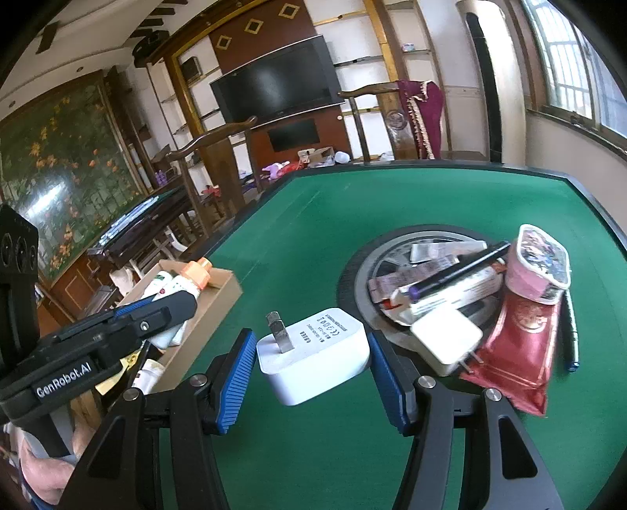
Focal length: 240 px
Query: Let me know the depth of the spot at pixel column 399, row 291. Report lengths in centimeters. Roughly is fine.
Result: Depth: 22cm.
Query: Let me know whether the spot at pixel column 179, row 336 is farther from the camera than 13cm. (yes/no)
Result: Yes
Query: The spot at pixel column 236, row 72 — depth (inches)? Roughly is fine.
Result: It's roughly 65in from the lens.
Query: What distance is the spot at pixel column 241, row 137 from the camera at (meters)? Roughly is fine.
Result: About 2.29m from the camera.
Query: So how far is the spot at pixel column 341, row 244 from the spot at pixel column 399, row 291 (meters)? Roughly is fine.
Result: It's about 0.15m.
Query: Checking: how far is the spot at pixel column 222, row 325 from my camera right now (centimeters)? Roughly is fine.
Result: Its depth is about 29cm.
